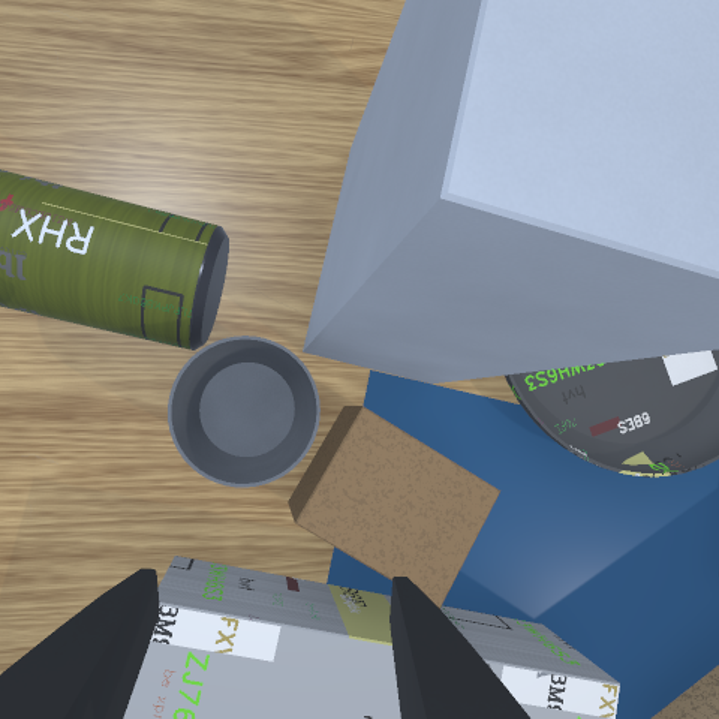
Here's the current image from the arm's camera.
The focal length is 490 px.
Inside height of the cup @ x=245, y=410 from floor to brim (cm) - 7.0 cm
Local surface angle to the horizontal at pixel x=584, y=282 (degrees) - 90 deg
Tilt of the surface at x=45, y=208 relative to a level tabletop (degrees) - 21 deg
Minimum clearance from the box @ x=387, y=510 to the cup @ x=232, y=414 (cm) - 1.5 cm
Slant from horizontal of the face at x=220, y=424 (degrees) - 0 deg
